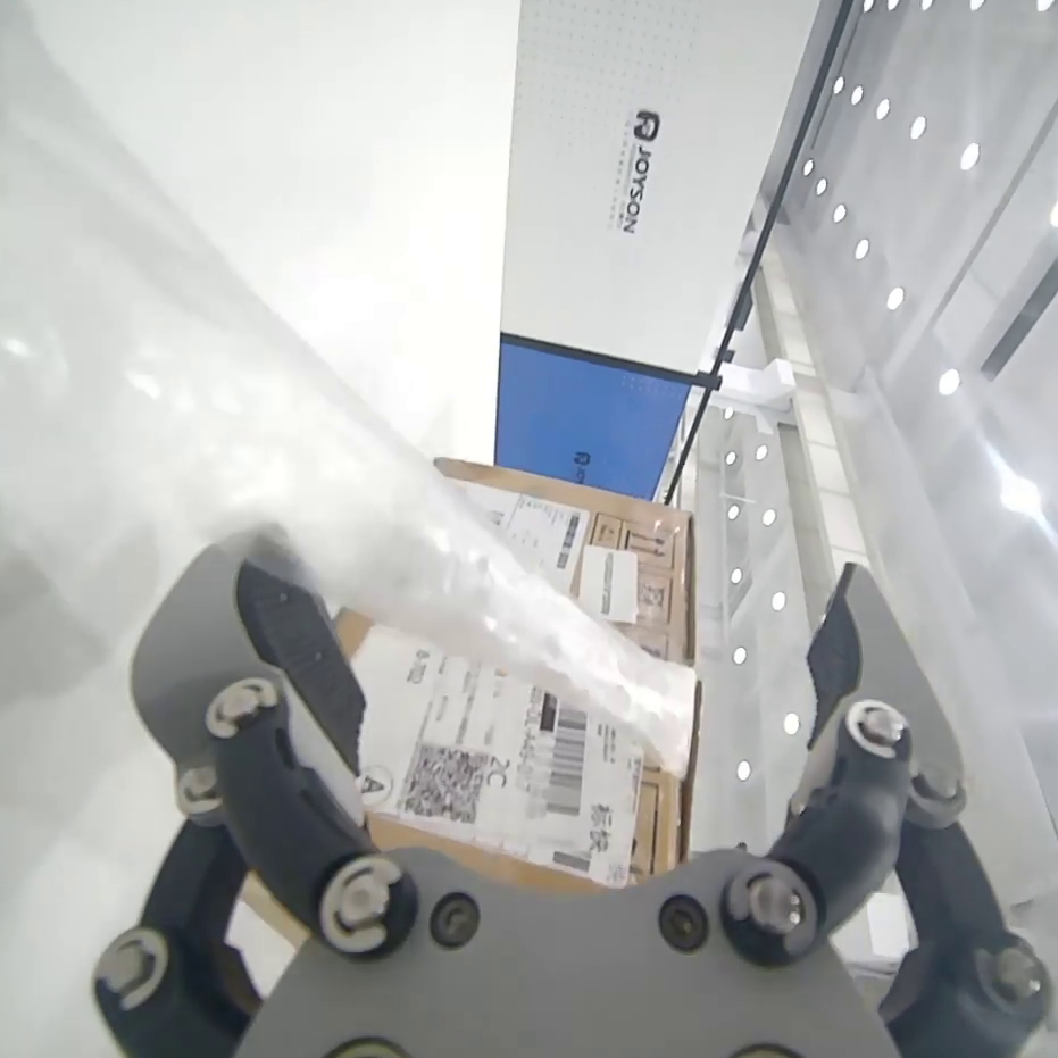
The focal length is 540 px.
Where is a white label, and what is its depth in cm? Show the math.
Pixel: (607, 574)
Edges: (580, 584), (637, 585)
Size in the image = √((637 − 580)² + (585 − 584)²) = 57 px
Physical size ≈ 3.0 cm
Distance from the camera = focal length × physical size / size in the image = 540 × 3.0 / 57 = 28.4 cm
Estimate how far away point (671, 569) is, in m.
0.304
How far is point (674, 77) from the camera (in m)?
1.739
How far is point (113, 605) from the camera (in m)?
0.124
